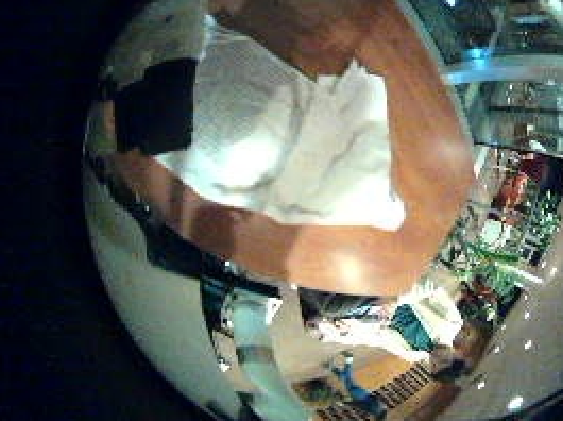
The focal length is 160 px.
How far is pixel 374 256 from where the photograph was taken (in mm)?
358

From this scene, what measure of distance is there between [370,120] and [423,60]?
9.38 inches

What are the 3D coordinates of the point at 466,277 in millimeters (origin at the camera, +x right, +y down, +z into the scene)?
(888, 469, 457)

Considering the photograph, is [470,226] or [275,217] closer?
[275,217]

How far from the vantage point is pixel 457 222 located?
531mm

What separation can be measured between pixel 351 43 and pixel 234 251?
0.408m

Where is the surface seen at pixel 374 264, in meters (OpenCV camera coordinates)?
(0.226, 0.156, 0.373)

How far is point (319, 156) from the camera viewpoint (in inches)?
8.62

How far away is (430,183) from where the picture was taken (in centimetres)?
28.8

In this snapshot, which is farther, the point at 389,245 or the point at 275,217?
the point at 389,245

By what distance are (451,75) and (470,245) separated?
0.924 m

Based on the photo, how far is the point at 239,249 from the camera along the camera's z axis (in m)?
0.305

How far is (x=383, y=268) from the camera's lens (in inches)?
15.31

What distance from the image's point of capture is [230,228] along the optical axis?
287 millimetres

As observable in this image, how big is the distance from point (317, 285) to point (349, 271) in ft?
0.273

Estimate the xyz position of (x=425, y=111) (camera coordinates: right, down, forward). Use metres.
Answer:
(0.298, -0.218, 0.203)

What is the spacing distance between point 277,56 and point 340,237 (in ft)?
1.105

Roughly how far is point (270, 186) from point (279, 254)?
13.6cm

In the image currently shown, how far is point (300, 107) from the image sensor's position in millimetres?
185

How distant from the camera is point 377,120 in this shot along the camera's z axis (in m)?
0.196

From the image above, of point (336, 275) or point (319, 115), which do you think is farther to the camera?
point (336, 275)
